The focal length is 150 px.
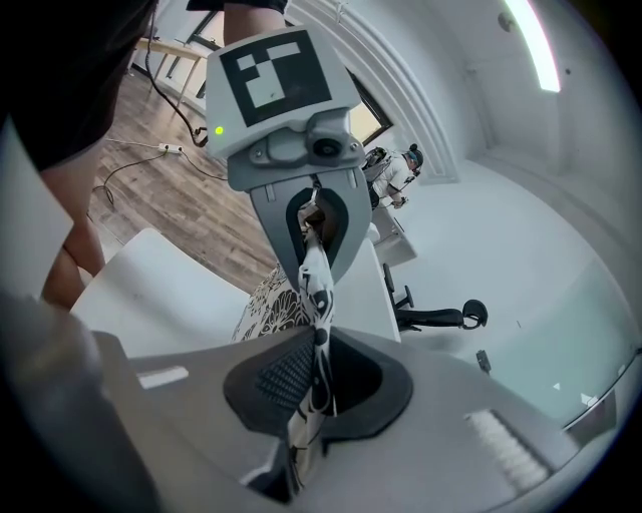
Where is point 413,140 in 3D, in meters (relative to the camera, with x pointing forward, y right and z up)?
(1.686, 1.296, 1.635)

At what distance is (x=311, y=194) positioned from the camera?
11.1cm

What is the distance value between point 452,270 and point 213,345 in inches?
72.08

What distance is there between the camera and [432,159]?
1.765 m

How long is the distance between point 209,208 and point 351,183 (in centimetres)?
124.8

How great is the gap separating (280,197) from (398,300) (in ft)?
5.680

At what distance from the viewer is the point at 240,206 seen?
1202 millimetres

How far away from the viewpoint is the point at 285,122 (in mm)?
72

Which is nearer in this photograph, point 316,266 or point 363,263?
point 316,266

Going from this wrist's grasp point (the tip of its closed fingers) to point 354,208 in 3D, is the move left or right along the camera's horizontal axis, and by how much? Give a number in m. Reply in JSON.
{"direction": "right", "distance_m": 0.030}

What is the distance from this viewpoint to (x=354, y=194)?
10.8cm

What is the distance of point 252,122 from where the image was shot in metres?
0.065

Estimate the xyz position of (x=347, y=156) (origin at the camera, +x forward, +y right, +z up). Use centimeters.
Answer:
(9.5, 1.6, 6.8)

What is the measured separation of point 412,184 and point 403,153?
1.220m

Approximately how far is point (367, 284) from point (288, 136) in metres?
0.171

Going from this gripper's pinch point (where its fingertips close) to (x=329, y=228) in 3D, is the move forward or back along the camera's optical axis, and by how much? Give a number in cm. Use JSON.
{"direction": "forward", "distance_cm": 2.7}

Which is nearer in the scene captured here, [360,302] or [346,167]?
[346,167]

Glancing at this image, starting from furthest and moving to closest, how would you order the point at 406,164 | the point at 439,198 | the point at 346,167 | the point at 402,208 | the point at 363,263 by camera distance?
the point at 402,208 > the point at 439,198 > the point at 406,164 > the point at 363,263 > the point at 346,167

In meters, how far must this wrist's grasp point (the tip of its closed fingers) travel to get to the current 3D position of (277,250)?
0.063

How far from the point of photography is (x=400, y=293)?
1541 mm

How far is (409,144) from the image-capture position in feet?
5.715

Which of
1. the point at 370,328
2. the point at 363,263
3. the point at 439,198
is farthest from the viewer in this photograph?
the point at 439,198

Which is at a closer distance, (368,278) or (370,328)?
(370,328)

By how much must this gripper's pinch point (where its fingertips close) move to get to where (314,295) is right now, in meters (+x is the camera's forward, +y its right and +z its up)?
(0.003, 0.000, 0.022)

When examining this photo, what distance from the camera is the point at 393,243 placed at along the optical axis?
1674 mm

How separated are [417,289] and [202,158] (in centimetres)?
252.8

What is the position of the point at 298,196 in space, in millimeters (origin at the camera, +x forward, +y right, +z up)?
(107, -19, 42)
